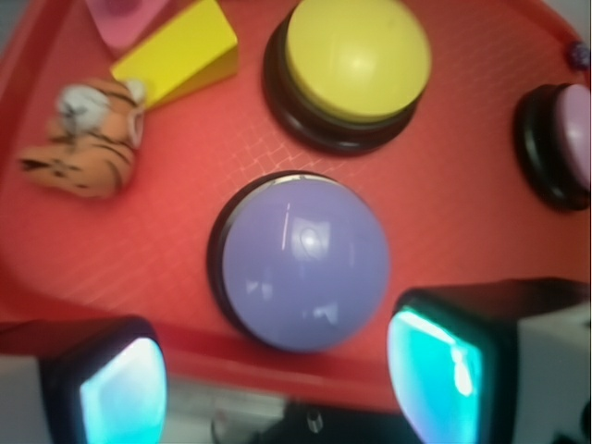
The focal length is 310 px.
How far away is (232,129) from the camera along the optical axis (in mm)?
155

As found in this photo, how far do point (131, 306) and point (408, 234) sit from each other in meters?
0.146

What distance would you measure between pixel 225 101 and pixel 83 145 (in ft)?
0.233

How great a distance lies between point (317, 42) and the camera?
13.2 centimetres

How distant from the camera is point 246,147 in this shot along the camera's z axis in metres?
0.155

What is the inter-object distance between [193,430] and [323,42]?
0.621ft

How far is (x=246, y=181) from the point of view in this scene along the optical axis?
0.154m

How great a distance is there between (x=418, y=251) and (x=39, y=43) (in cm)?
22.6

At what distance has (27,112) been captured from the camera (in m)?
0.140

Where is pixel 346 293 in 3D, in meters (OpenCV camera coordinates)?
(0.026, 0.027, 0.121)

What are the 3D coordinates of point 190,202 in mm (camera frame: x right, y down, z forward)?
(-45, -12, 149)

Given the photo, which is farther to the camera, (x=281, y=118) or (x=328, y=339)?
(x=281, y=118)

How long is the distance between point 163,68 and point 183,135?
0.032 meters

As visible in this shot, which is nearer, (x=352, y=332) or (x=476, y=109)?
(x=352, y=332)

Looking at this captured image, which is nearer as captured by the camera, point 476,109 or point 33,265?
point 33,265

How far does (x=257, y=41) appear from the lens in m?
0.161

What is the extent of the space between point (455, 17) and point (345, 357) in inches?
8.61

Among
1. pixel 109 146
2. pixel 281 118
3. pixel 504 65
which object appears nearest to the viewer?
pixel 109 146

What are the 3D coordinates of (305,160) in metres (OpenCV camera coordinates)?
(0.013, -0.034, 0.160)

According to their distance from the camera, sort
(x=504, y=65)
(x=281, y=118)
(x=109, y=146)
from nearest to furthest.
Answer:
(x=109, y=146)
(x=281, y=118)
(x=504, y=65)

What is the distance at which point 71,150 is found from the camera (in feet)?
0.378

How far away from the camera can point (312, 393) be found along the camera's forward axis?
5.39 inches

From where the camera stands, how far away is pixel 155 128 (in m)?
0.149
